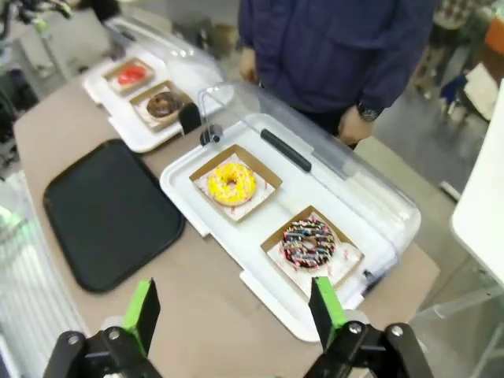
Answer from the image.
The yellow donut is roughly 9.2 cm across.
